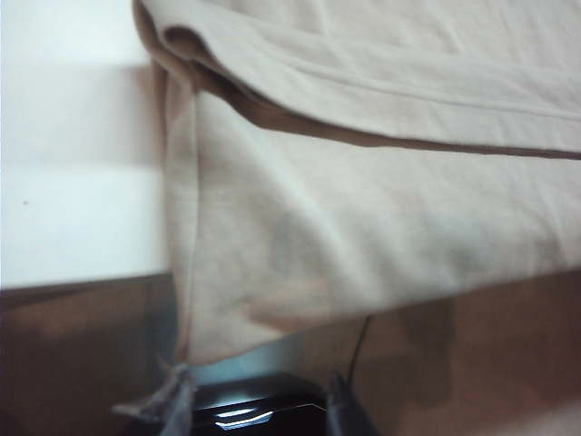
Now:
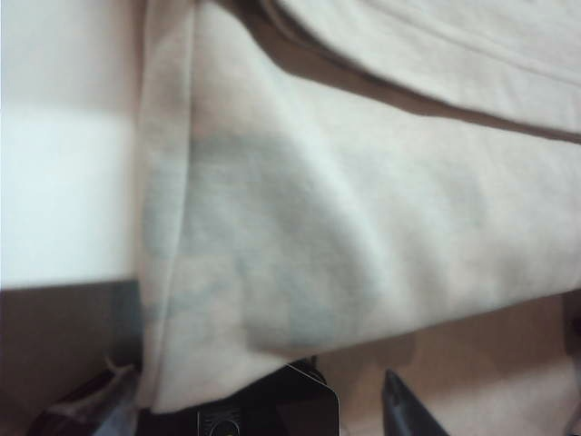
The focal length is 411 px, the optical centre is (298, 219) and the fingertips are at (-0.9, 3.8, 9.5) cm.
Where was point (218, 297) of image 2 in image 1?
[225, 278]
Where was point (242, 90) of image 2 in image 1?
[229, 142]
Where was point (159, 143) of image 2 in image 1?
[179, 179]
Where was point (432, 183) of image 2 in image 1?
[382, 194]
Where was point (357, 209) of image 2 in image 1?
[319, 214]
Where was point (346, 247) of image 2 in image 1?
[313, 241]
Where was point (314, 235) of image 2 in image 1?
[289, 233]
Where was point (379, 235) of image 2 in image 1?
[339, 233]
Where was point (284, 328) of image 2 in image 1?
[274, 302]
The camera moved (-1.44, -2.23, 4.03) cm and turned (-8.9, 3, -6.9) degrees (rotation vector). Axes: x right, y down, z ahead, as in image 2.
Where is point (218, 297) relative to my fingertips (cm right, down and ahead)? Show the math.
In image 1: (225, 278)
Lens distortion: small
Without the rotation = (225, 278) rotated by (8.9, -3, 6.9) degrees = (201, 204)
Shift in y = 204 − 297 = -93 px
Pixels from centre = 204 − 219 = -15 px
Depth = (focal length × move down − pixels from centre × move ahead) / shift = (411 × (-2.23) − (-15) × 4.03) / (-93) = (-916.53 − (-60.45)) / (-93) = -856.08 / (-93) = 9.2 cm
Right of the camera = (x − centre x) × depth / focal length = (218 − 298) × 9.2 / 411 = -1.8 cm
Down from the camera = (y − centre y) × depth / focal length = (297 − 219) × 9.2 / 411 = 1.7 cm
From the fingertips = (right, down, depth) − fingertips = (-1.8, 1.7, 9.2) − (-0.9, 3.8, 9.5) = (-0.9, -2.1, -0.3) cm
Is that point where the fingertips would close? no
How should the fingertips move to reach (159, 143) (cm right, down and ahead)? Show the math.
In image 1: (179, 179)
Lens distortion: small
Without the rotation = (179, 179) rotated by (8.9, -3, 6.9) degrees = (161, 96)
Shift in y = 96 − 143 = -47 px
Pixels from centre = 96 − 219 = -123 px
Depth = (focal length × move down − pixels from centre × move ahead) / shift = (411 × (-2.23) − (-123) × 4.03) / (-47) = (-916.53 − (-495.69)) / (-47) = -420.84 / (-47) = 9.0 cm
Right of the camera = (x − centre x) × depth / focal length = (159 − 298) × 9.0 / 411 = -3.0 cm
Down from the camera = (y − centre y) × depth / focal length = (143 − 219) × 9.0 / 411 = -1.7 cm
From the fingertips = (right, down, depth) − fingertips = (-3.0, -1.7, 9.0) − (-0.9, 3.8, 9.5) = (-2.1, -5.5, -0.5) cm
Is that point where the fingertips would close? no
